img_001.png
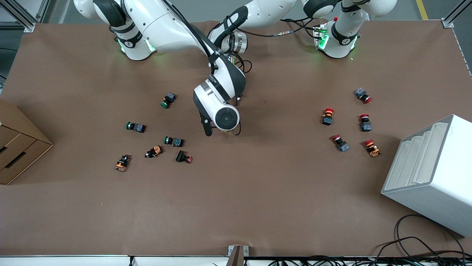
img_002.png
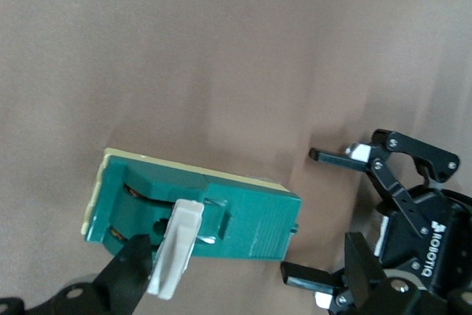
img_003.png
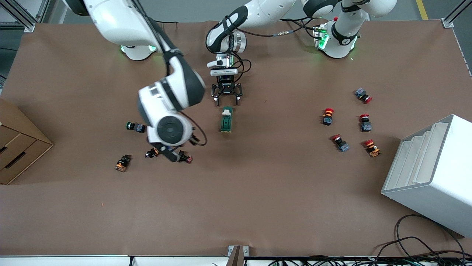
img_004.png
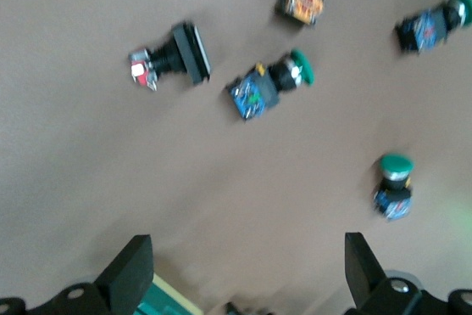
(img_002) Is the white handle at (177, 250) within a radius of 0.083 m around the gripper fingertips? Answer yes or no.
yes

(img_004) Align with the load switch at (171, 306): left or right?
left

